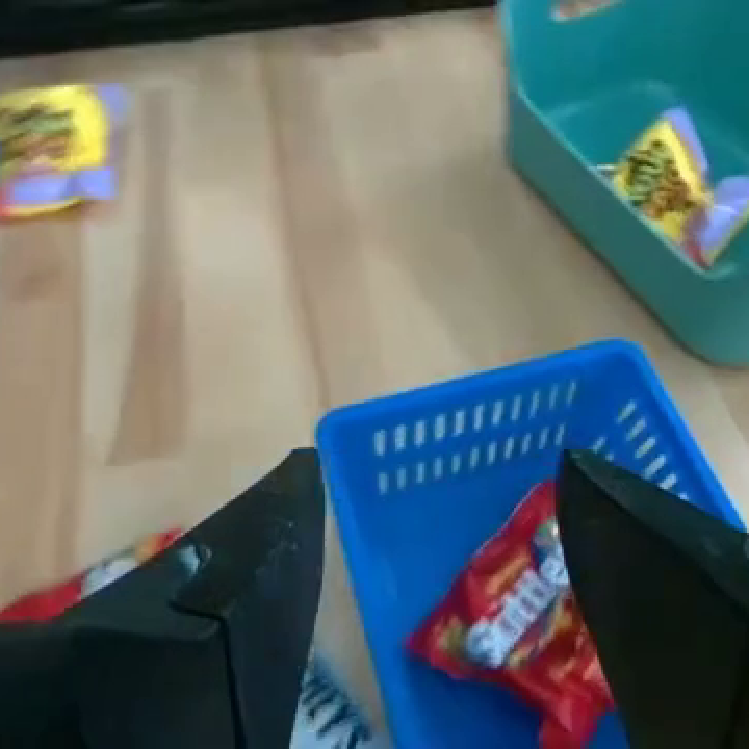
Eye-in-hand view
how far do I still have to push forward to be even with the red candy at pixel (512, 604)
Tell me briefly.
About 8.8cm, forward only.

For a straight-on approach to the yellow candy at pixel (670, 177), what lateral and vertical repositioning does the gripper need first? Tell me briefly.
Approximately 11.9cm right and 2.8cm up.

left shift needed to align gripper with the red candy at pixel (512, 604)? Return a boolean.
false

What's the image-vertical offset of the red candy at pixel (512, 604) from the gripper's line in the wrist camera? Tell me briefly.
Nudge it 9.7cm down.

